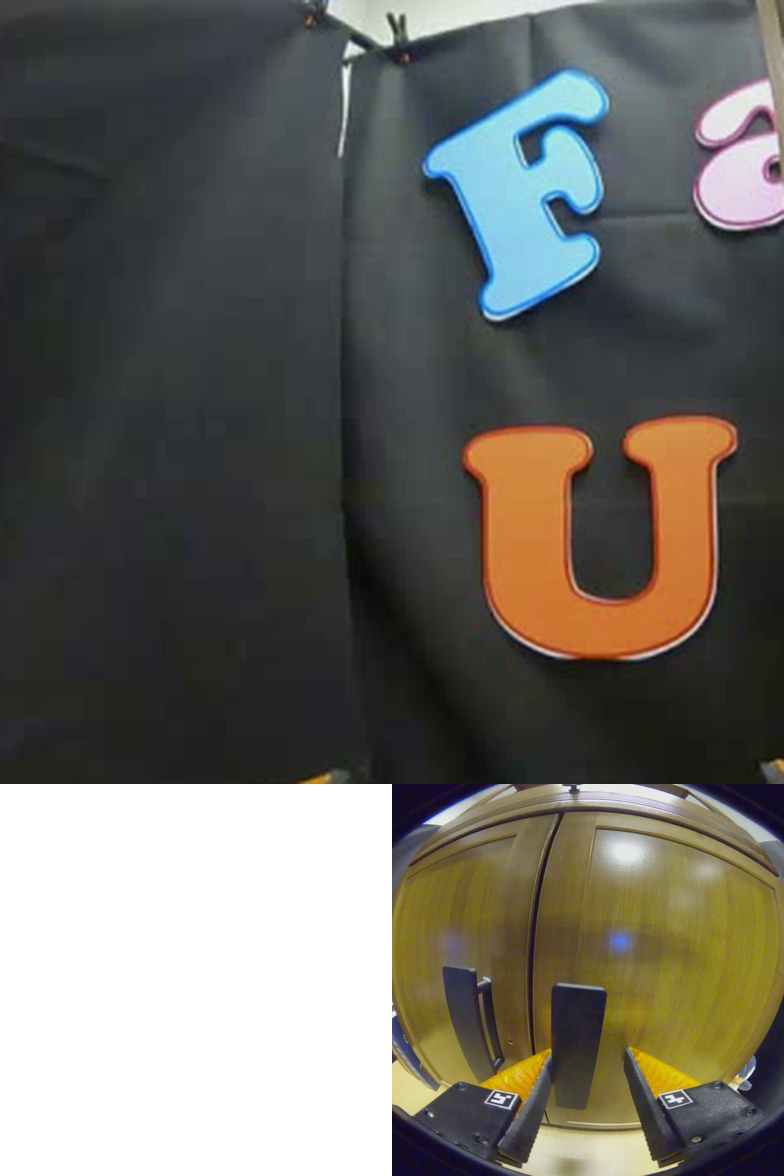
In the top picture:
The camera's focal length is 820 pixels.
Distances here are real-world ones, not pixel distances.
Pixel (545, 572) and pixel (416, 479) are 0.190 m apart.
Pixel (228, 743) and pixel (218, 674) are 0.080 m apart.
Pixel (768, 624) and pixel (184, 81) are 0.900 m apart.
Of pixel (545, 572) and pixel (228, 743), the shallower in depth is pixel (228, 743).
Out of pixel (416, 479) and pixel (768, 624), closest to the camera is pixel (768, 624).
The camera sees pixel (86, 169) at a depth of 0.695 m.
Pixel (218, 674) appears at a camera distance of 0.729 m.
